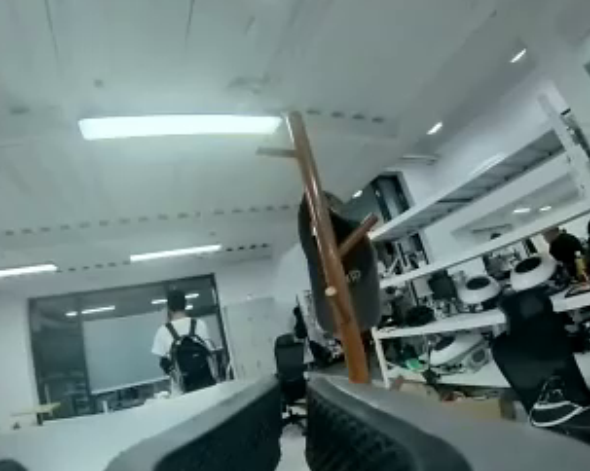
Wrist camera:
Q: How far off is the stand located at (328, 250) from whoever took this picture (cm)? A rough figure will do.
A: 49 cm
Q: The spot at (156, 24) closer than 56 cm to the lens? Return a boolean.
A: false
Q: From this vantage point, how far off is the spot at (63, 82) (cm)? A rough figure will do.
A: 137 cm
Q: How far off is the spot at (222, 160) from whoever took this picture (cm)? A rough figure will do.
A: 269 cm
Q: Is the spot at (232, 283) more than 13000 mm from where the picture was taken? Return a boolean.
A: false
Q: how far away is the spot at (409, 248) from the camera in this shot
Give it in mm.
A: 7666 mm
